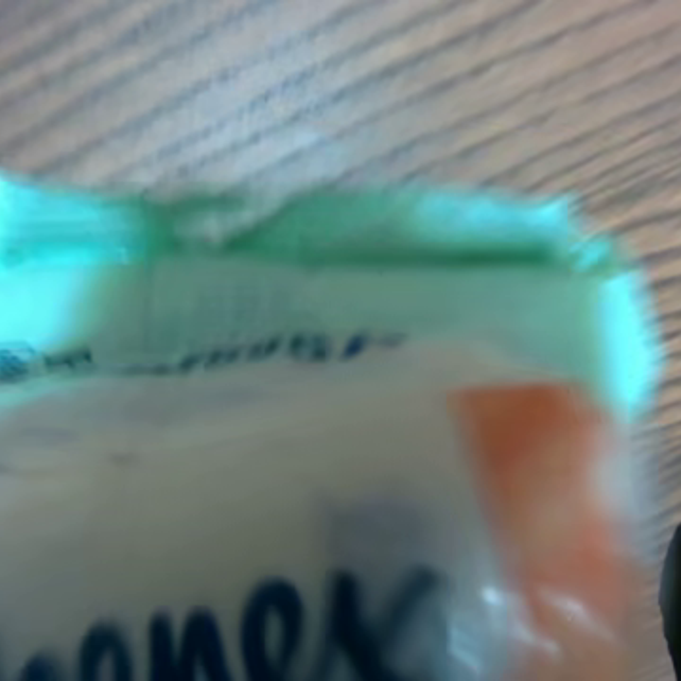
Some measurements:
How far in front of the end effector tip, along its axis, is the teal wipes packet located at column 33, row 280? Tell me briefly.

About 76 mm along the axis.

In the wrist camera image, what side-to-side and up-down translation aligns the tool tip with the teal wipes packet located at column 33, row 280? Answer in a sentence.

Slide 75 mm to the left and 17 mm up.

